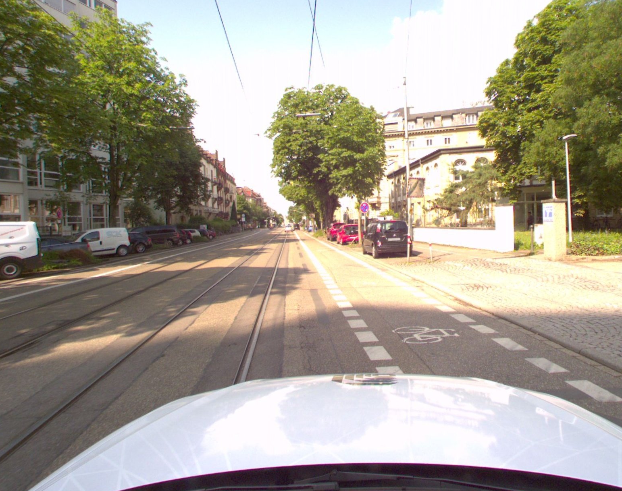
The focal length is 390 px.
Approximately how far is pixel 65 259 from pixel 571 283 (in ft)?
63.7

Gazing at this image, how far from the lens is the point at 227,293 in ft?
30.6

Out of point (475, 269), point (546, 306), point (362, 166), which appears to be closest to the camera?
point (546, 306)

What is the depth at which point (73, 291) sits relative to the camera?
10501 millimetres

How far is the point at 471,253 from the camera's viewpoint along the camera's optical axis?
1614 centimetres

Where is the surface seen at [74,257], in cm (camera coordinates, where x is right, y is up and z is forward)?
(-1046, -50, 1916)

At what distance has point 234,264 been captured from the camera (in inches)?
639

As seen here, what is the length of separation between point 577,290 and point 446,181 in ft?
96.6

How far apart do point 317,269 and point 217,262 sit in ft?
18.5

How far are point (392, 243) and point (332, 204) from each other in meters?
26.7

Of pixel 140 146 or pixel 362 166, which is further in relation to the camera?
pixel 140 146

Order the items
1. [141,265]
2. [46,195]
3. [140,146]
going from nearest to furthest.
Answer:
[141,265], [140,146], [46,195]

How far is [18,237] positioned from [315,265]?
1026 cm

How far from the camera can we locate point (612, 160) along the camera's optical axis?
15.1 m

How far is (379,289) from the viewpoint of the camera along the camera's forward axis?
364 inches

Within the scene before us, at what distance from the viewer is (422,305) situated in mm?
7447

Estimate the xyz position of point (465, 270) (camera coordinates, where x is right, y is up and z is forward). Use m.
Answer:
(4.93, -0.80, 11.88)

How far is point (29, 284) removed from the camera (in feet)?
42.2

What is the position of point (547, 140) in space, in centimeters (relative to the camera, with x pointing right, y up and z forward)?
(1302, 568, 1973)

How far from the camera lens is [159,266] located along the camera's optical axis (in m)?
17.1

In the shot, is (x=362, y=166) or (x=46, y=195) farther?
(x=46, y=195)

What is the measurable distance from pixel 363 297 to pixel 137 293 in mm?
5450

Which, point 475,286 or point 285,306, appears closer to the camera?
point 285,306
